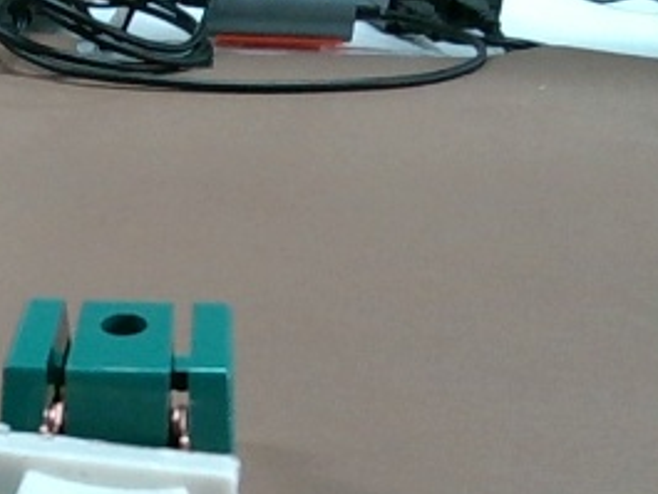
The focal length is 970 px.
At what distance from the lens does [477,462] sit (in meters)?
0.230

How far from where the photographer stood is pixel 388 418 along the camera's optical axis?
24.4cm

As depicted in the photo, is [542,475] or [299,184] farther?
[299,184]

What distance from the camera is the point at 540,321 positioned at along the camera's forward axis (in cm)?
30.0

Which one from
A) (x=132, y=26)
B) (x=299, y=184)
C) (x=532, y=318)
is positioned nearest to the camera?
(x=532, y=318)

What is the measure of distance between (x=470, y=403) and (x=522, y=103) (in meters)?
0.302

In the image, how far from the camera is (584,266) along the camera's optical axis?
13.37 inches

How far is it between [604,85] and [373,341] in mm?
338

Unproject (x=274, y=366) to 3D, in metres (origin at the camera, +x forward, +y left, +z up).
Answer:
(0.263, 0.015, -0.033)

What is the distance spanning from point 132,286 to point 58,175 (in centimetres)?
10.6

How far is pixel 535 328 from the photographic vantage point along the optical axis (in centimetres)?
29.6

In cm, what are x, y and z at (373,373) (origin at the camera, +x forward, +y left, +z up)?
(26.3, -1.2, -3.5)

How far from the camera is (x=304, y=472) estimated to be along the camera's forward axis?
0.720 ft

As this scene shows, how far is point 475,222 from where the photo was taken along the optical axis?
371 mm

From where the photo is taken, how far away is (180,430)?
0.169m

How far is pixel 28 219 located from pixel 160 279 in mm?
68

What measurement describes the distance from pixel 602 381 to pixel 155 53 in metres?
0.334

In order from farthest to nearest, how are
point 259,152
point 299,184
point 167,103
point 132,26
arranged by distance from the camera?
point 132,26 > point 167,103 > point 259,152 > point 299,184

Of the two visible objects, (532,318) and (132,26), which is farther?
(132,26)

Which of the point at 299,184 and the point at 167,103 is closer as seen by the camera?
the point at 299,184

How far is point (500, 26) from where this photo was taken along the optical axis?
693 mm

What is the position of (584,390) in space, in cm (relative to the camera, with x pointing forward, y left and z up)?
(26.5, -6.7, -3.9)

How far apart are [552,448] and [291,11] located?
435 mm
